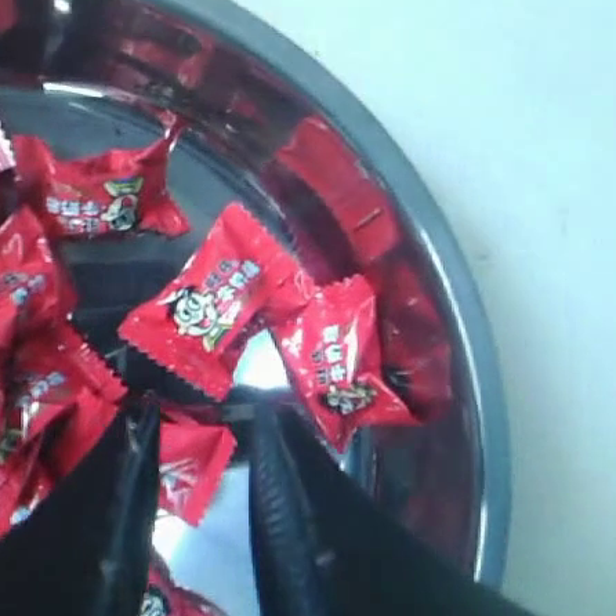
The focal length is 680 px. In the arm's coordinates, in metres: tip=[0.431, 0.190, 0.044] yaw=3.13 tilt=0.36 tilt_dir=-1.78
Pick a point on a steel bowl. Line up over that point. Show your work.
Steel bowl: at (82, 46)
Spot straight below the gripper: (191, 388)
Error right in the picture ≈ -0.029 m
Error up in the picture ≈ 0.085 m
Picture right, in the arm's axes = (cos(yaw), sin(yaw)) = (cos(3.13), sin(3.13)) = (-1.000, 0.012)
Picture up, in the arm's axes = (-sin(yaw), cos(yaw)) = (-0.012, -1.000)
Move = error right · picture right + error up · picture up = -0.029 · (-1.000, 0.012) + 0.085 · (-0.012, -1.000) = (0.028, -0.085) m
Goal = tip + move = (0.431, 0.190) + (0.028, -0.085) = (0.459, 0.105) m
Distance to move = √(0.028² + (-0.085)²) = 0.089 m
Already lined up (within 0.02 m)? 0.089 ≥ 0.02, so no
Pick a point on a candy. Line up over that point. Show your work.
Candy: at (241, 274)
Spot straight below the gripper: (191, 388)
Error right in the picture ≈ 0.013 m
Error up in the picture ≈ 0.029 m
Picture right, in the arm's axes = (cos(yaw), sin(yaw)) = (cos(3.13), sin(3.13)) = (-1.000, 0.012)
Picture up, in the arm's axes = (-sin(yaw), cos(yaw)) = (-0.012, -1.000)
Move = error right · picture right + error up · picture up = 0.013 · (-1.000, 0.012) + 0.029 · (-0.012, -1.000) = (-0.013, -0.029) m
Goal = tip + move = (0.431, 0.190) + (-0.013, -0.029) = (0.418, 0.161) m
Distance to move = √((-0.013)² + (-0.029)²) = 0.032 m
Already lined up (within 0.02 m)? 0.032 ≥ 0.02, so no
